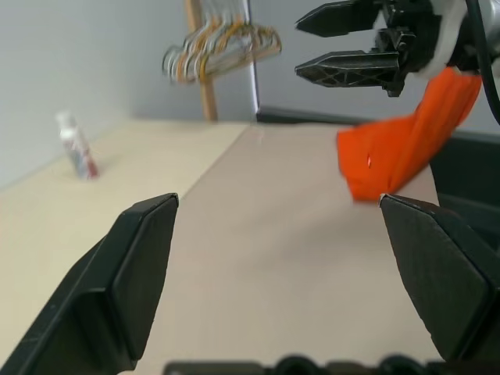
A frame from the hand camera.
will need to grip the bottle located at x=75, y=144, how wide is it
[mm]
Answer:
About 43 mm.
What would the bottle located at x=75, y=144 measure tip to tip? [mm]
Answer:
Estimated 135 mm.
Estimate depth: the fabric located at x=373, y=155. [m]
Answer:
About 0.53 m.
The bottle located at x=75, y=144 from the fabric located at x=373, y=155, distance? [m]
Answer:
Close to 0.55 m.
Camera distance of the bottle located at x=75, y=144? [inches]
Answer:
It's roughly 23 in from the lens.
